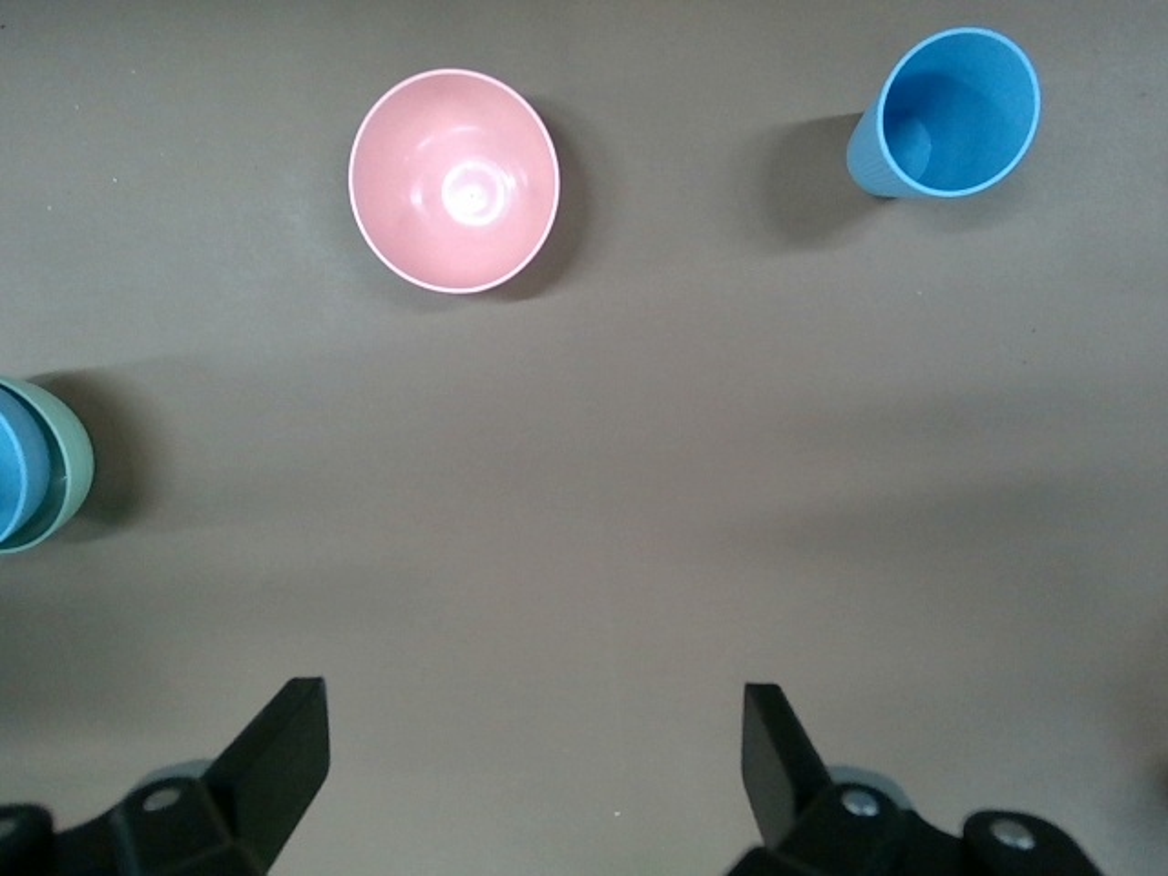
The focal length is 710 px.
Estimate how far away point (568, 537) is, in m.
0.540
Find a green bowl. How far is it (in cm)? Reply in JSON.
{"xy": [70, 451], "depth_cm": 50.9}
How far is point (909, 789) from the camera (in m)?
0.561
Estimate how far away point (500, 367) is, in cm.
51.9
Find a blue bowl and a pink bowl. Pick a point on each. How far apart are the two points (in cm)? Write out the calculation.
Blue bowl: at (22, 438), depth ≈ 48.3 cm
Pink bowl: at (451, 163), depth ≈ 47.9 cm
Difference across the image ≈ 35.2 cm
Depth difference = 48.3 - 47.9 = 0.4 cm
Total distance = sqrt(difference across the image^2 + depth difference^2) = sqrt(35.2^2 + 0.4^2) = 35.2 cm
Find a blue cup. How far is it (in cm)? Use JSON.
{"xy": [951, 123], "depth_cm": 43.6}
